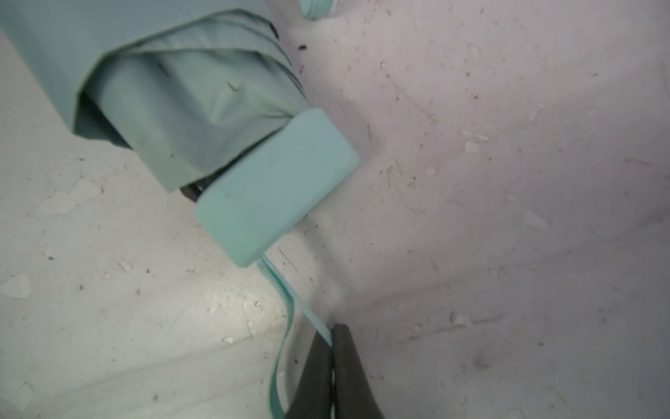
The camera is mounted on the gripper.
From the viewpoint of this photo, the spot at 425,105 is 10 cm away.
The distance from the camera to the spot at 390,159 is 10 cm.
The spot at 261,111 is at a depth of 8 cm.
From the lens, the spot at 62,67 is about 7 cm away.
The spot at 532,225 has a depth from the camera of 9 cm.
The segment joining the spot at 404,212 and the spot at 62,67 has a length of 12 cm.
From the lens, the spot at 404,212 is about 10 cm away.
